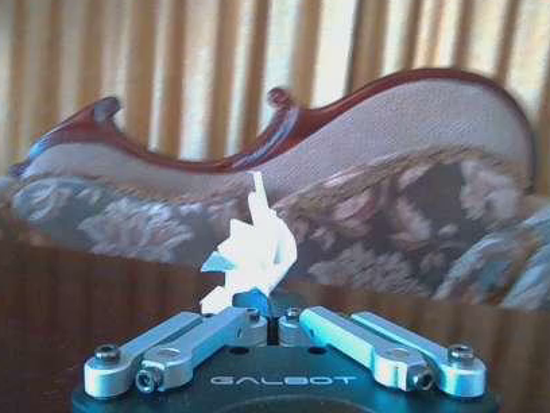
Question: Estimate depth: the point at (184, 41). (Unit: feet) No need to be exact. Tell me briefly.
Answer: 7 feet, roughly.

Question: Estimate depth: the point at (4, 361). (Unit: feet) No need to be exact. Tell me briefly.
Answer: 1 foot, roughly.

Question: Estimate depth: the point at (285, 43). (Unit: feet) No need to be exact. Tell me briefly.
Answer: 7 feet, roughly.

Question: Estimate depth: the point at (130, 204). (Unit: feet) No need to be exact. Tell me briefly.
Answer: 5 feet, roughly.

